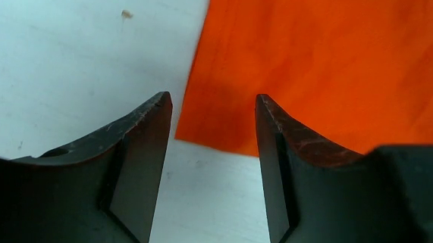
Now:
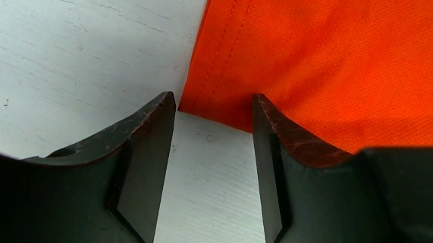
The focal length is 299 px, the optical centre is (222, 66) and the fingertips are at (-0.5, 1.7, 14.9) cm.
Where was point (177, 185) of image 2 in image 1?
[171, 210]
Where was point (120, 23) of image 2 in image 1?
[125, 72]
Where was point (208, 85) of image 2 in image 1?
[199, 113]
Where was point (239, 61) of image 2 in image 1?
[223, 93]
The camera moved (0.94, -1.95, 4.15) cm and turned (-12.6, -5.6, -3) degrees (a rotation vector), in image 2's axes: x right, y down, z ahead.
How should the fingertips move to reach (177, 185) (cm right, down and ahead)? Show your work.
Same point in image 1: (171, 210)
Lens distortion: small
Corrected for the turn = (171, 210) rotated by (12.6, 5.6, 3) degrees = (198, 133)
Parallax in y = 133 − 185 = -52 px
Pixels from centre = 133 − 66 = 67 px
Depth = (focal length × move down − pixels from centre × move ahead) ÷ parallax = (299 × (-1.95) − 67 × 4.15) ÷ (-52) = (-583.05 − 278.05) ÷ (-52) = -861.1 ÷ (-52) = 16.6 cm
Right of the camera = (x − centre x) × depth ÷ focal length = (177 − 222) × 16.6 ÷ 299 = -2.5 cm
Down from the camera = (y − centre y) × depth ÷ focal length = (185 − 66) × 16.6 ÷ 299 = 6.6 cm
Offset = (right, down, depth) − fingertips = (-2.5, 6.6, 16.6) − (-0.5, 1.7, 14.9) = (-2.0, 4.9, 1.7) cm
Between the fingers? no
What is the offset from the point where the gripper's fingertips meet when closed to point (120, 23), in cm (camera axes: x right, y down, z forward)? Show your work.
Same point in image 1: (125, 72)
Lens distortion: small
Corrected for the turn = (125, 72) rotated by (12.6, 5.6, 3) degrees = (156, 2)
Parallax in x = 156 − 120 = 36 px
Pixels from centre = 156 − 222 = -66 px
Depth = (focal length × move right − pixels from centre × move ahead) ÷ parallax = (299 × 0.94 − (-66) × 4.15) ÷ 36 = (281.06 − (-273.9)) ÷ 36 = 554.96 ÷ 36 = 15.4 cm
Right of the camera = (x − centre x) × depth ÷ focal length = (120 − 222) × 15.4 ÷ 299 = -5.3 cm
Down from the camera = (y − centre y) × depth ÷ focal length = (23 − 66) × 15.4 ÷ 299 = -2.2 cm
Offset = (right, down, depth) − fingertips = (-5.3, -2.2, 15.4) − (-0.5, 1.7, 14.9) = (-4.8, -3.9, 0.5) cm
Between the fingers? no
